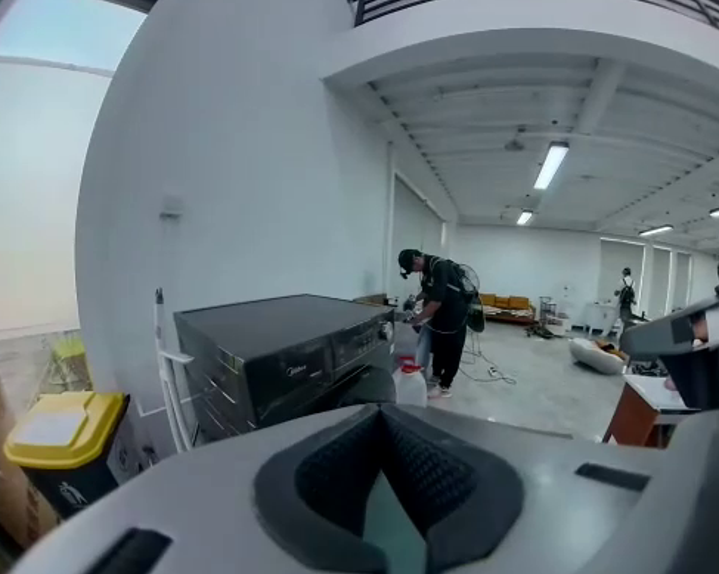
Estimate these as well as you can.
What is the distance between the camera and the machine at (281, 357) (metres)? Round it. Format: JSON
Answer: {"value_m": 0.4}
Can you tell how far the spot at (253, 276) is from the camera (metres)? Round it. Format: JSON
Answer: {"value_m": 1.1}
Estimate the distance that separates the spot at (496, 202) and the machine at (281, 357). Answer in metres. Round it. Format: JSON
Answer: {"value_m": 5.2}
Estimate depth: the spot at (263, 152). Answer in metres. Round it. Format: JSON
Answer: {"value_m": 1.1}
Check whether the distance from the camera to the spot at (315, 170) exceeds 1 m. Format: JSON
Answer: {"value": true}
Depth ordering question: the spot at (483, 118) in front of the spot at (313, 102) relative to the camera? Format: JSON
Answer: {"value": false}
